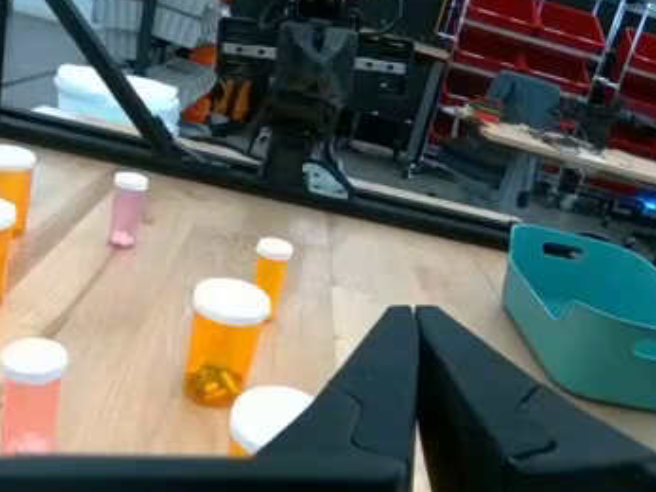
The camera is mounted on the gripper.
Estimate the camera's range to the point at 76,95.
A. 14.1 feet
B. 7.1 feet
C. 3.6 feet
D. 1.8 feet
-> B
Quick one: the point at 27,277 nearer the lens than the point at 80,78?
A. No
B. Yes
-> B
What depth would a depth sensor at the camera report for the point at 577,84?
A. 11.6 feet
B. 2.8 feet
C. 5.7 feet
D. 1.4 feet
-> A
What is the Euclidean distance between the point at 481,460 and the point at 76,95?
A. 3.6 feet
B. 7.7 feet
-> B
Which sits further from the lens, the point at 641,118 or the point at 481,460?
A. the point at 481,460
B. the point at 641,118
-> B
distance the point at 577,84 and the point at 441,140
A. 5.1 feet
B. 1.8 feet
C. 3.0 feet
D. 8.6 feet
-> C
